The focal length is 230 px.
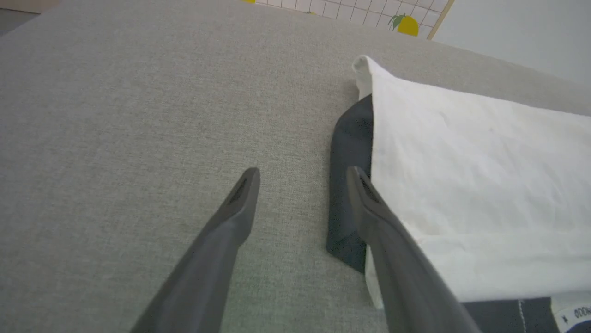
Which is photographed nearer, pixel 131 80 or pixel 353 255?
pixel 353 255

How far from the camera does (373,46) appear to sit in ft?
1.009

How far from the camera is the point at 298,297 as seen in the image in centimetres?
13.0

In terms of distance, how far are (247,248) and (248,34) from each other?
24.6 cm

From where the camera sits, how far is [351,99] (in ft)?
0.740

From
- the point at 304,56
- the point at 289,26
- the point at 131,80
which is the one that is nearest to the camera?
the point at 131,80

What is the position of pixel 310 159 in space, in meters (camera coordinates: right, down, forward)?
(0.014, 0.001, 0.179)

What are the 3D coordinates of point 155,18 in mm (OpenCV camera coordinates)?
(-169, -171, 274)

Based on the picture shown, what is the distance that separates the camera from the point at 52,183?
0.141 metres

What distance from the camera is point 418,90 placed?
23.5cm

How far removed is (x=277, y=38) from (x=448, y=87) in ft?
0.718

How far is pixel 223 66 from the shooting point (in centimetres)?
22.9

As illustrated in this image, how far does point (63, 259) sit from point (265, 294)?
0.115 m

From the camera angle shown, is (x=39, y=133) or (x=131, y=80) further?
(x=131, y=80)

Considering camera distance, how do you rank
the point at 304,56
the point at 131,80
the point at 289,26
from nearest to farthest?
the point at 131,80, the point at 304,56, the point at 289,26

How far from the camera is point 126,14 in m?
0.277

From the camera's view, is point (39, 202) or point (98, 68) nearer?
point (39, 202)

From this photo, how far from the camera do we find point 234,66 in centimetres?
23.2

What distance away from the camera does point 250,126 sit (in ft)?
0.621

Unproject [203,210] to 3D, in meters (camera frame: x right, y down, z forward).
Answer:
(-0.058, 0.034, 0.147)

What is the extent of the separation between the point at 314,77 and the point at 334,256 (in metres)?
0.174

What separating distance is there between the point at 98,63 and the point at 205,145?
0.150m

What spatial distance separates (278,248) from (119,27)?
304 millimetres
